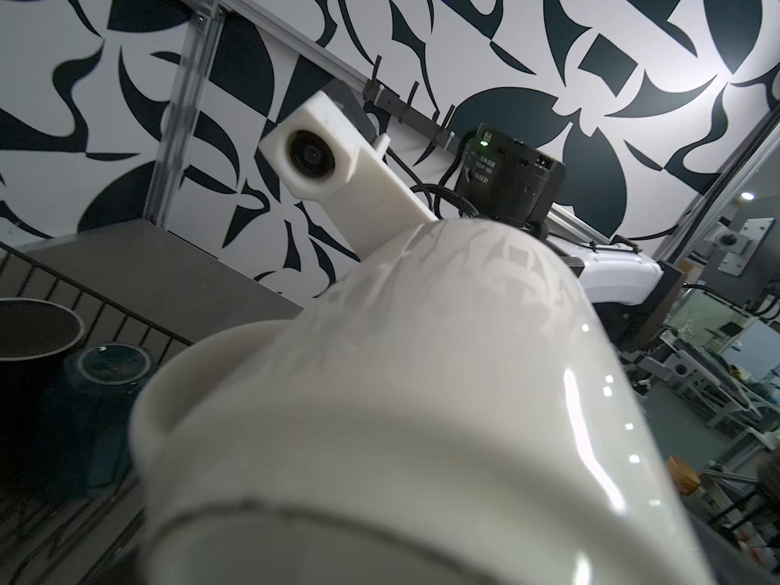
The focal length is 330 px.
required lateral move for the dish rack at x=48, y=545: Left
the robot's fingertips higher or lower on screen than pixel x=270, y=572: Higher
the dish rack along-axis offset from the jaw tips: 9.0 centimeters
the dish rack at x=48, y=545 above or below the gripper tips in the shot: Below
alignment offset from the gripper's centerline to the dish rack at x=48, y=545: Left: 31.7 centimeters, down: 22.2 centimeters
